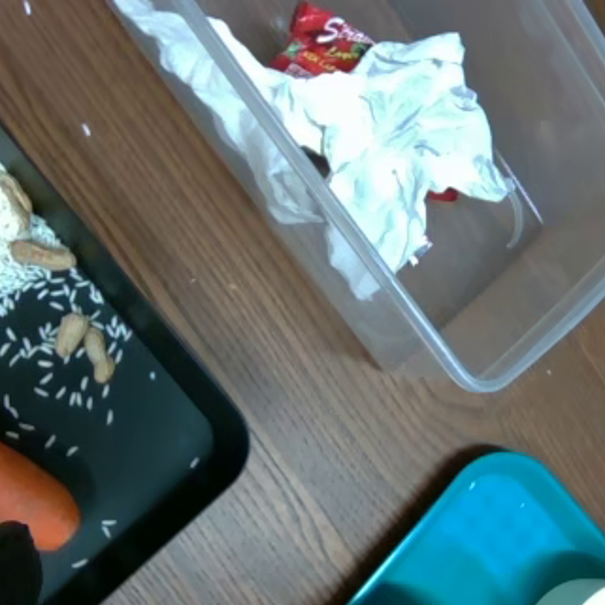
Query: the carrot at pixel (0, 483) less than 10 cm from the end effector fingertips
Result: no
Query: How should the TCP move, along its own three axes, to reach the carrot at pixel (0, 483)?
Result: 14.3 cm left / 9.9 cm down / 13.9 cm forward
